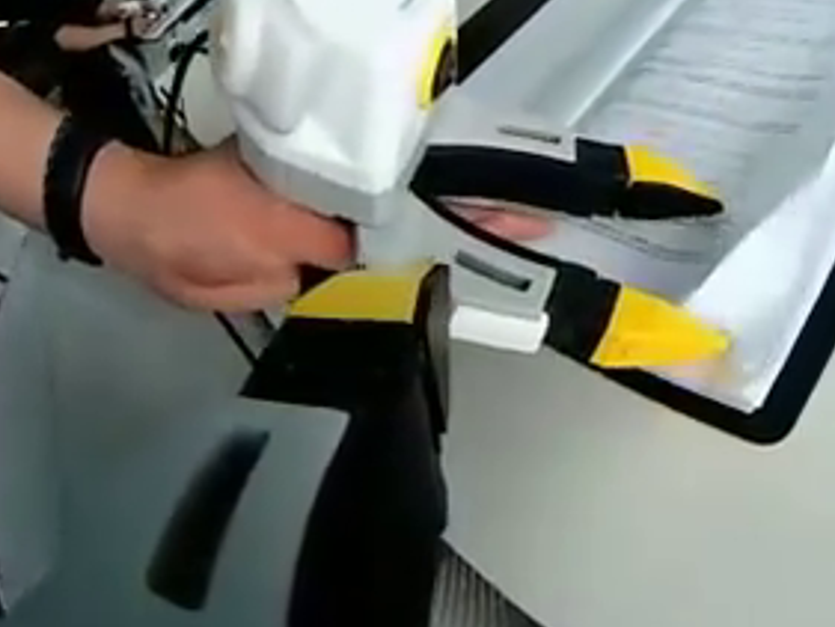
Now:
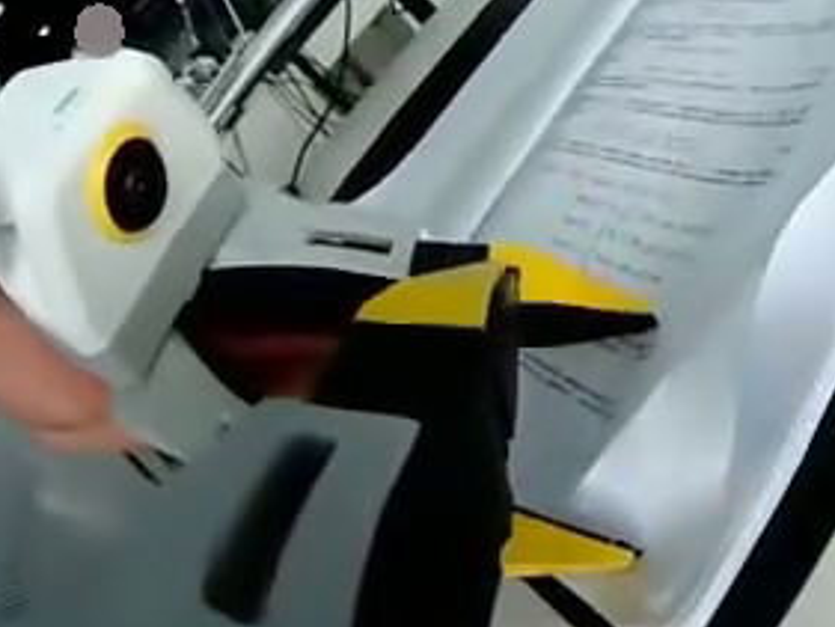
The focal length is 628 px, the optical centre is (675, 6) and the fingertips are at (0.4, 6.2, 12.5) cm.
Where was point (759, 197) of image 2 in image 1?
[789, 142]
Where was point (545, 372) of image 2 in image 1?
[633, 242]
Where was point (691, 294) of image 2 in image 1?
[745, 198]
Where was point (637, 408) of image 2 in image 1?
[722, 257]
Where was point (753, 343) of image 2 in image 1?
[801, 225]
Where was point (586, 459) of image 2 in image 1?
[690, 286]
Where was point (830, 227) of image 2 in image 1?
out of view
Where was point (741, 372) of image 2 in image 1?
[795, 243]
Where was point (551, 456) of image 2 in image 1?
[653, 293]
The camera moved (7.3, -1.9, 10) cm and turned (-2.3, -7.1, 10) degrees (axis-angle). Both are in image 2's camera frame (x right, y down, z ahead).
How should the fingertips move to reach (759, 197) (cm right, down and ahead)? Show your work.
Match in image 1: (789, 142)
Lens distortion: small
With the camera's turn undone = (789, 142) rotated by (2.3, 7.1, -10) degrees = (891, 91)
Shift in x = 891 − 759 = 132 px
Pixels from centre = 891 − 675 = 216 px
Depth = (focal length × move right − pixels from centre × move ahead) / shift = (628 × 7.3 − 216 × 10) / 132 = (4584.4 − 2160) / 132 = 2424.4 / 132 = 18.4 cm
Right of the camera ≈ 2.5 cm
Down from the camera ≈ 5.8 cm
From the fingertips = (right, down, depth) − fingertips = (2.5, 5.8, 18.4) − (0.4, 6.2, 12.5) = (2.1, -0.4, 5.9) cm
Would closing now pinch that exact spot? no
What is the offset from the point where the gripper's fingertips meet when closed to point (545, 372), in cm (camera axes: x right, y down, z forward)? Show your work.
Match in image 1: (633, 242)
Lens distortion: too large to triangulate
Estimated depth ≈ 16.6 cm
Right of the camera ≈ -4.0 cm
Down from the camera ≈ 11.2 cm
From the fingertips = (right, down, depth) − fingertips = (-4.0, 11.2, 16.6) − (0.4, 6.2, 12.5) = (-4.4, 5.0, 4.1) cm
Would closing now pinch that exact spot? no
